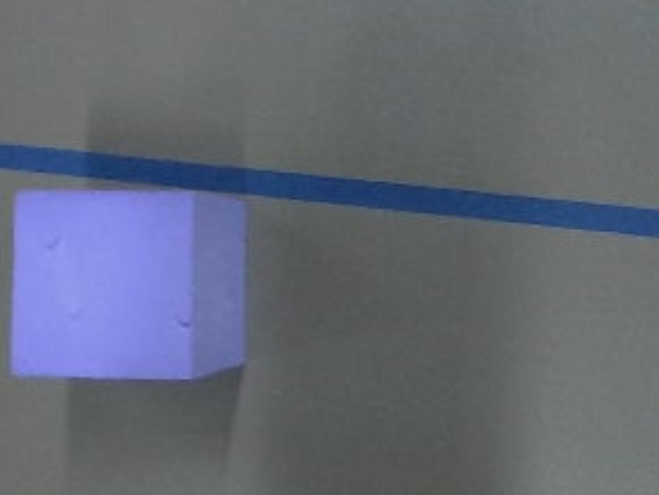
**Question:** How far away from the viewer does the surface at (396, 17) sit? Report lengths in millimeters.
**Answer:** 405 millimeters

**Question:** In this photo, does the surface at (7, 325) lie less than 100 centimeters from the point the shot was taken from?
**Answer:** yes

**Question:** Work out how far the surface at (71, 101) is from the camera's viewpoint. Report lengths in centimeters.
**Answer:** 43.2 centimeters

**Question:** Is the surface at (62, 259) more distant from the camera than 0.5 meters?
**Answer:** no

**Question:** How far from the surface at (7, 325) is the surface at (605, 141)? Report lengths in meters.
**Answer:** 0.248 meters

